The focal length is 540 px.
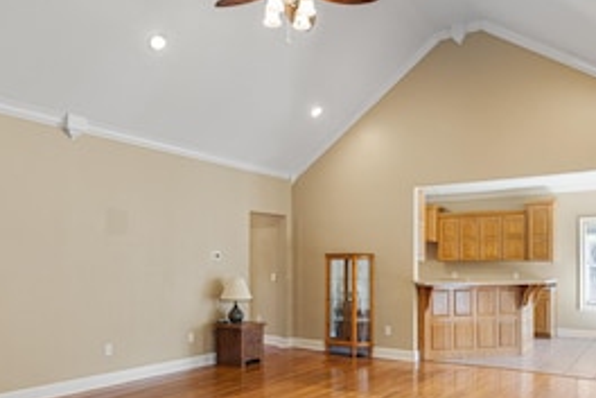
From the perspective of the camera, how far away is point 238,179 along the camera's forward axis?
25.3 feet

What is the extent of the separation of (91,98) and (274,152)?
2796mm

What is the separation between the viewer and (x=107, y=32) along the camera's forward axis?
16.7ft

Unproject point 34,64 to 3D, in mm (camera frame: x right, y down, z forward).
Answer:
(-2219, -1085, 5076)

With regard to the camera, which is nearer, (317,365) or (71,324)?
(71,324)

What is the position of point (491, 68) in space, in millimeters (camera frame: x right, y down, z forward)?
(2426, -1535, 6748)

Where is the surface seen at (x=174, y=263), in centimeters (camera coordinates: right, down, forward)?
(-147, 85, 671)

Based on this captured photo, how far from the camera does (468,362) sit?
21.8 ft

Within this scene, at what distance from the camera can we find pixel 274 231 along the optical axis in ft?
28.8

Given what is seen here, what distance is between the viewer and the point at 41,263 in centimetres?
539

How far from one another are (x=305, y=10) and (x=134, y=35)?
204 centimetres

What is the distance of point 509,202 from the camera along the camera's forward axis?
923cm

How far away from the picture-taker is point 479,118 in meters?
6.79

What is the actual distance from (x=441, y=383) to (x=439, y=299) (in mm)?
1669

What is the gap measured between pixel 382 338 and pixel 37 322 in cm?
426

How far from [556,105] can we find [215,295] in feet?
15.9

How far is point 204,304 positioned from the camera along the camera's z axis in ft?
23.0

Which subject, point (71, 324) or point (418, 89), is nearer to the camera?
point (71, 324)

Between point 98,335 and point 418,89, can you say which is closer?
point 98,335

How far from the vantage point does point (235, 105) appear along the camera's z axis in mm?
6653

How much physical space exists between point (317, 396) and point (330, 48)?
389cm
